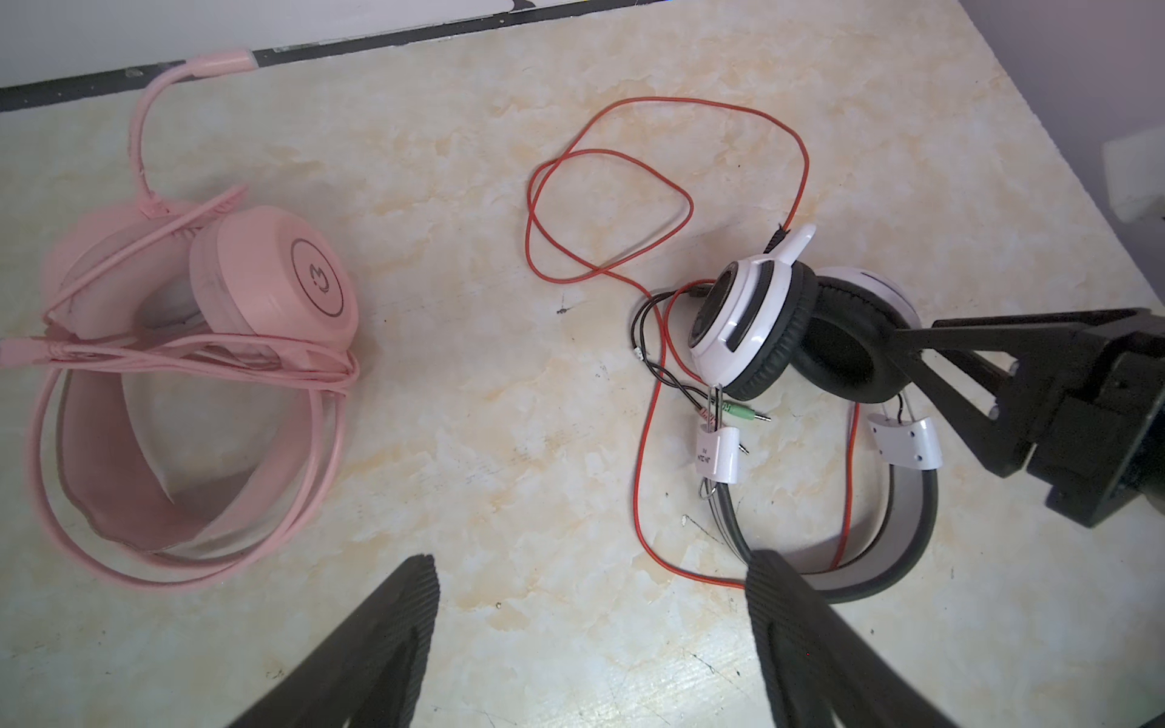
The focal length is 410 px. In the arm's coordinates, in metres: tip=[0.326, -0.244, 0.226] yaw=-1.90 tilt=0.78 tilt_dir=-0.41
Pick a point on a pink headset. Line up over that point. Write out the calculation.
Pink headset: at (252, 296)
Where the gripper would land: (561, 518)
Gap right in the picture ≈ -0.177 m
Gap up in the picture ≈ 0.116 m
Picture right, in the arm's axes = (cos(yaw), sin(yaw)) = (cos(-1.90), sin(-1.90)) = (-0.323, -0.946)
Picture up, in the arm's axes = (-sin(yaw), cos(yaw)) = (0.946, -0.323)
Move = gap right × picture right + gap up × picture up = -0.177 × (-0.323, -0.946) + 0.116 × (0.946, -0.323) = (0.167, 0.130) m
Target = tip + move = (0.326, -0.244) + (0.167, 0.130) = (0.493, -0.114) m
Length of the move = √(0.167² + 0.130²) = 0.212 m
Lined up before the move (within 0.02 m)? 0.212 ≥ 0.02, so no
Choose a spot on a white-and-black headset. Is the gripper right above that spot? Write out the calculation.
White-and-black headset: at (756, 328)
Where the gripper would land: (561, 518)
Gap right in the picture ≈ 0.118 m
Gap up in the picture ≈ 0.108 m
Picture right, in the arm's axes = (cos(yaw), sin(yaw)) = (cos(-1.90), sin(-1.90)) = (-0.323, -0.946)
Picture up, in the arm's axes = (-sin(yaw), cos(yaw)) = (0.946, -0.323)
Move = gap right × picture right + gap up × picture up = 0.118 × (-0.323, -0.946) + 0.108 × (0.946, -0.323) = (0.064, -0.147) m
Target = tip + move = (0.326, -0.244) + (0.064, -0.147) = (0.390, -0.391) m
Length of the move = √(0.064² + (-0.147)²) = 0.160 m
Lined up (within 0.02 m)? 0.160 ≥ 0.02, so no
